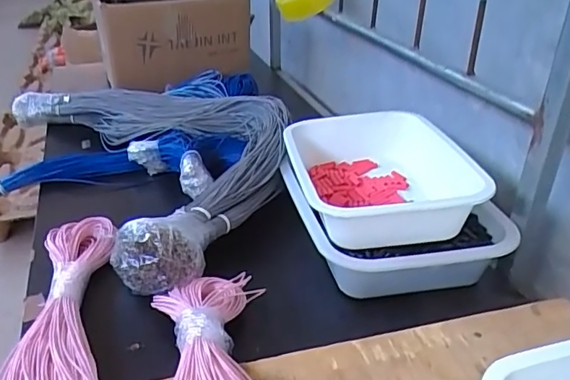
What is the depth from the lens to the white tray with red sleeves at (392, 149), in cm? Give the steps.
Opposite edges: (302, 192), (486, 172)
Actual size across the view ≈ 25.7 cm
Size in the image = √((486 − 302)² + (192 − 172)²) = 185 px
Focal length ≈ 510 px
Depth = focal length × actual size ÷ size in the image = 510 × 25.7 ÷ 185 = 70.8 cm
